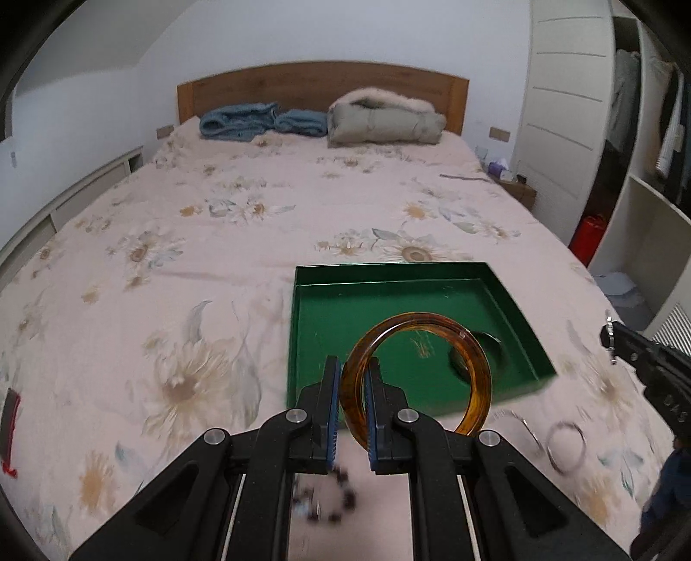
I'd like the distance from the camera to the green tray near (346,319). 0.331 metres
Find the depth of point (153,142). 1.326 metres
Distance of the green tray near (346,319) relative to the floral bedsheet near (194,242)? 0.348 metres
Any idea how far point (177,199) is from the grey coat near (385,121)? 0.875 metres
